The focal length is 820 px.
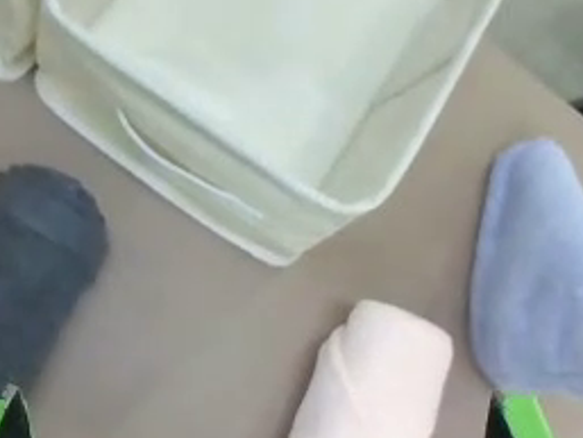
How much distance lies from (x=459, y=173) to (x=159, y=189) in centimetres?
23.0

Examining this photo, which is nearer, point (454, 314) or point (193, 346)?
point (193, 346)

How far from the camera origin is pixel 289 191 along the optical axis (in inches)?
16.78

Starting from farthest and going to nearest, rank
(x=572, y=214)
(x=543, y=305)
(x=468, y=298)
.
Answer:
(x=468, y=298) > (x=572, y=214) > (x=543, y=305)

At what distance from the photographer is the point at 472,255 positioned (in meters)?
0.61

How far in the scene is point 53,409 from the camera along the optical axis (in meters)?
0.50

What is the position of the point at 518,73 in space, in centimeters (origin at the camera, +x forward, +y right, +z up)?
(65.4, 18.7, 11.8)

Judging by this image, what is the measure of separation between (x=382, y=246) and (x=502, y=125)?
14.8cm

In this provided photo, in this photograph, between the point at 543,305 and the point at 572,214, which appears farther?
the point at 572,214

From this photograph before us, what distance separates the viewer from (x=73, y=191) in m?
0.46

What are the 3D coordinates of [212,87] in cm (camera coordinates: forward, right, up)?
(56.7, -5.5, 9.1)

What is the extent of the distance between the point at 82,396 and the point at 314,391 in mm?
148

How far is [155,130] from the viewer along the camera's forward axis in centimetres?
45.3

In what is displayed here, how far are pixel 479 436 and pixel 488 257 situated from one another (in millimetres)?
132

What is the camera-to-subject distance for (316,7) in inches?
23.77

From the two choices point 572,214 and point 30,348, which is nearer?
point 30,348

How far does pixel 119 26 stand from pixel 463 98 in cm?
27.0

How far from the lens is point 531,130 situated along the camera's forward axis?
25.47 inches

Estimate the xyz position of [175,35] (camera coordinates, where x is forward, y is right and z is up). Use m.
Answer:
(0.566, -0.081, 0.129)

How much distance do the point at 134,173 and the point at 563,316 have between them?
0.29m

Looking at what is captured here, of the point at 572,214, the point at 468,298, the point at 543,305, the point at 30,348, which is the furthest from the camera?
the point at 468,298

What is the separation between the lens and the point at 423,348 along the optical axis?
0.52 m

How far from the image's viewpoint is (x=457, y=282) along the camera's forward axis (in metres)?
0.60
